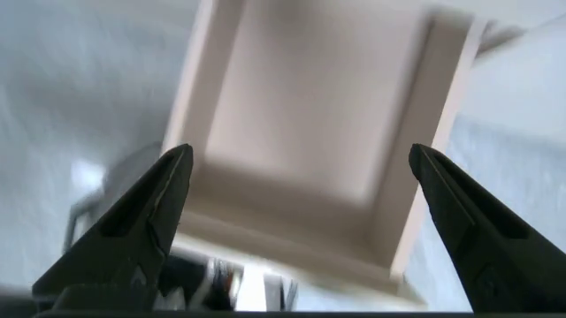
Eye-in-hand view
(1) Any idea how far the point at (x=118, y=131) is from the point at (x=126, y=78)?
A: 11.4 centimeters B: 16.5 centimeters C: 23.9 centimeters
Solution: B: 16.5 centimeters
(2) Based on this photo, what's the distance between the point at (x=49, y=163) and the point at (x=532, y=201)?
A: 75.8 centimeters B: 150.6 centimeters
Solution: B: 150.6 centimeters
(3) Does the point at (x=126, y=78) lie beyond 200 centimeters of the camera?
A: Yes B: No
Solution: B: No
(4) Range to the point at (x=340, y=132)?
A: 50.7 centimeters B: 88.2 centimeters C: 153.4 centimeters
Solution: A: 50.7 centimeters
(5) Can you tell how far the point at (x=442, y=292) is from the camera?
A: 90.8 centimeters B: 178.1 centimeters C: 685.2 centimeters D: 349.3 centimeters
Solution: A: 90.8 centimeters
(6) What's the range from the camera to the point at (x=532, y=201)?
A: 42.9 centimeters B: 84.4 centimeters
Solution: B: 84.4 centimeters
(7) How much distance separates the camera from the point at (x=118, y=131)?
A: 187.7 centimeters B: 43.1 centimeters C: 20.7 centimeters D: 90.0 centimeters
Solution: D: 90.0 centimeters
